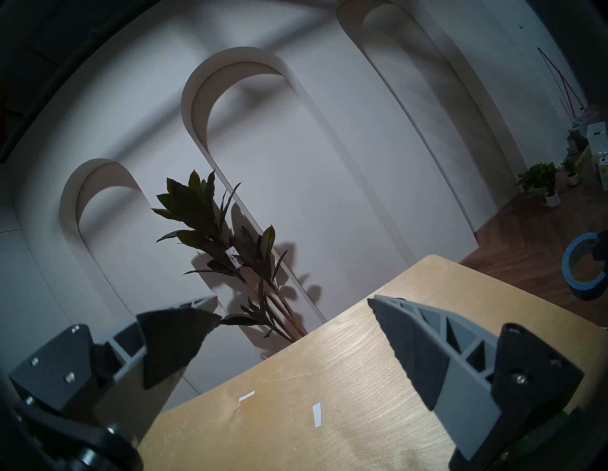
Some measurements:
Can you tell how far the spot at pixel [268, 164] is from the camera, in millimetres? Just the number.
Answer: 1676
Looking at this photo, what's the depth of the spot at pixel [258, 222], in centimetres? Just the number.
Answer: 171.6
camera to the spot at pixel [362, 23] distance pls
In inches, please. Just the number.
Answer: 62.7
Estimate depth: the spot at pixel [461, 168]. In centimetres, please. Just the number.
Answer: 173.7
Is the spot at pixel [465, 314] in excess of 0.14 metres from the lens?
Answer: yes
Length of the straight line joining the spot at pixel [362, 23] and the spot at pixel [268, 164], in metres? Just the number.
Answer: 1.409
